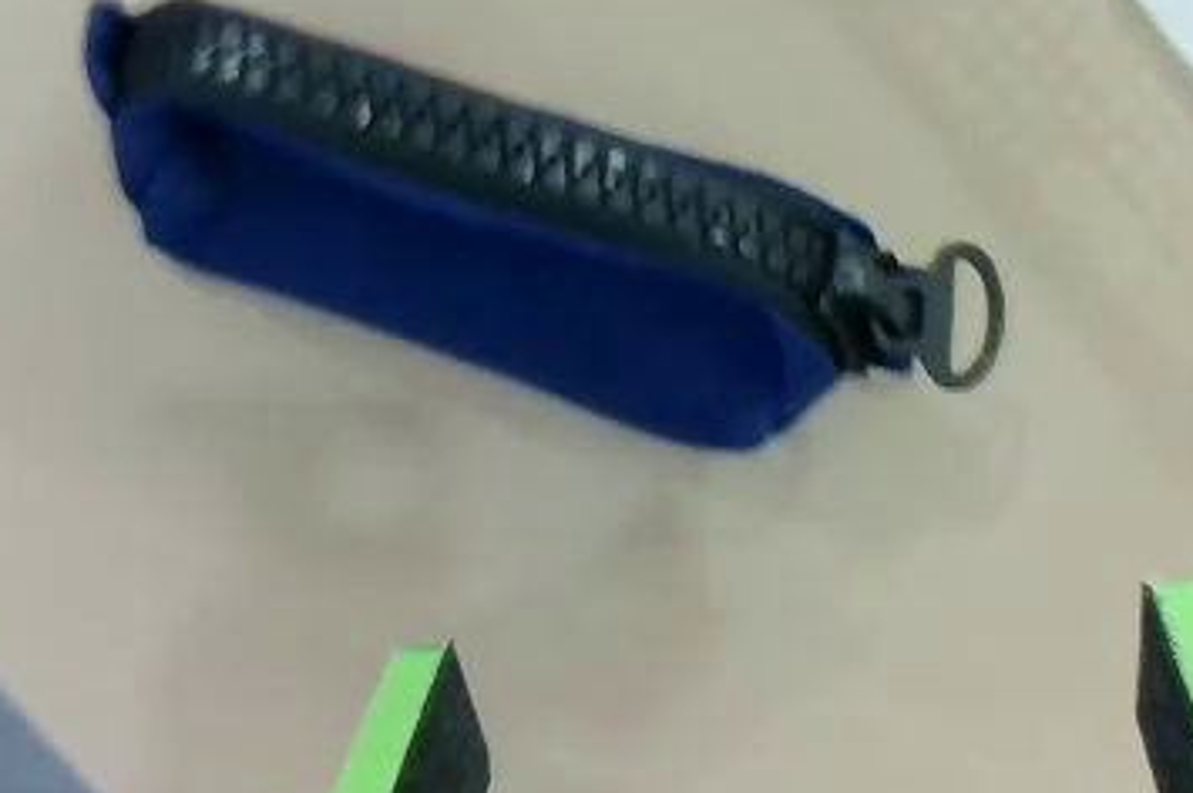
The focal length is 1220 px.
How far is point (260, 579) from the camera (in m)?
0.339
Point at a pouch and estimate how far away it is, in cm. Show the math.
Pixel: (556, 294)
Endpoints: (108, 117), (968, 386)
Apparent size = sqrt((968 - 108)**2 + (386 - 117)**2) = 901 px
Real size ~ 23.6 cm
Depth = focal length * real size / apparent size = 1220 * 23.6 / 901 = 32.0 cm
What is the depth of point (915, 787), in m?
0.369
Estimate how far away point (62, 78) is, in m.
0.343
